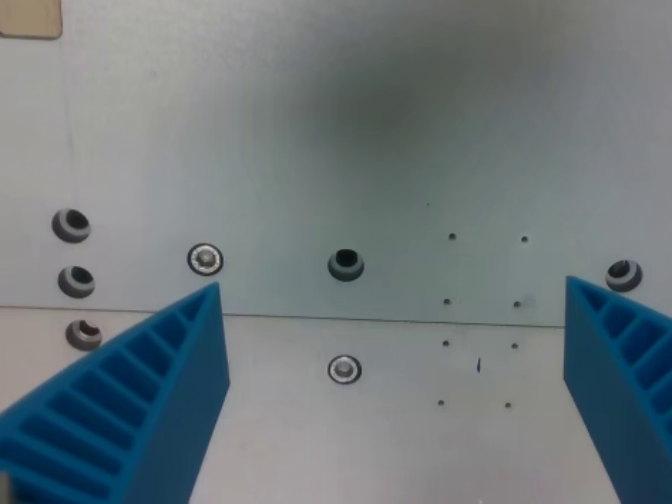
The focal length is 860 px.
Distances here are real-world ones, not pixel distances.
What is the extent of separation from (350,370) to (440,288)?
66 millimetres

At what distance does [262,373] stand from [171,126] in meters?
0.137

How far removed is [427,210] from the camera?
0.416m

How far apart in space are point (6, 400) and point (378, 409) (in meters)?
0.194

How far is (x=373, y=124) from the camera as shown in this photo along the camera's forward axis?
0.401 meters

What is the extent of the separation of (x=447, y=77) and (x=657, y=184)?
114 millimetres

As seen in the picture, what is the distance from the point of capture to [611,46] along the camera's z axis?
15.02 inches

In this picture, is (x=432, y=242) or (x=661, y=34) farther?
(x=432, y=242)

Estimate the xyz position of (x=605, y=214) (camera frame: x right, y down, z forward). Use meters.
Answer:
(0.131, -0.018, 0.412)

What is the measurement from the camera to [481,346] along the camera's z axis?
442mm

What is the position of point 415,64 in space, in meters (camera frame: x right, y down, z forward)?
(0.036, -0.085, 0.389)

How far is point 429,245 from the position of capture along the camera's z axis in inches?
16.65

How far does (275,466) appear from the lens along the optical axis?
18.64 inches

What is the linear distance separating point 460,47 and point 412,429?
0.203 meters

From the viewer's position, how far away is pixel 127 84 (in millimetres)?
400

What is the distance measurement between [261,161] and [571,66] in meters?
0.150

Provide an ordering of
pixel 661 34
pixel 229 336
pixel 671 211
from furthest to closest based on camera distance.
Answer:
pixel 229 336 → pixel 671 211 → pixel 661 34

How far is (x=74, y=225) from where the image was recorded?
429 millimetres

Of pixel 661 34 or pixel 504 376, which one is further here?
pixel 504 376

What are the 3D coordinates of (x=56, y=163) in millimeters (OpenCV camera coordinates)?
(-131, -42, 417)

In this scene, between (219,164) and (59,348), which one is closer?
(219,164)

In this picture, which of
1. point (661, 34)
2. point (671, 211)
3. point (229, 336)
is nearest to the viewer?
point (661, 34)

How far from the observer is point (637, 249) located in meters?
0.418
